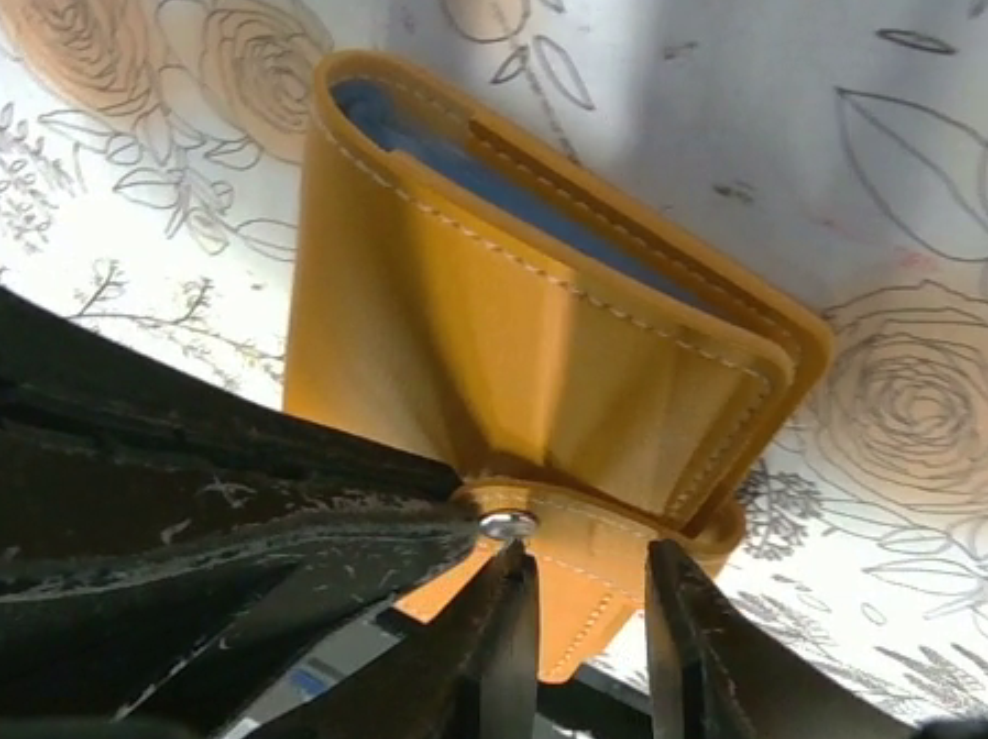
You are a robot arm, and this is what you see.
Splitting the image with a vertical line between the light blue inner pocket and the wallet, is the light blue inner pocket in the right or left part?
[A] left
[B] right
[A] left
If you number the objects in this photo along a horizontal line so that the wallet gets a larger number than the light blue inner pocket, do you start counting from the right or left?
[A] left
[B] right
[A] left
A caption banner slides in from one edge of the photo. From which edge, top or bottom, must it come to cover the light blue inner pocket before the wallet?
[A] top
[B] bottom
[A] top
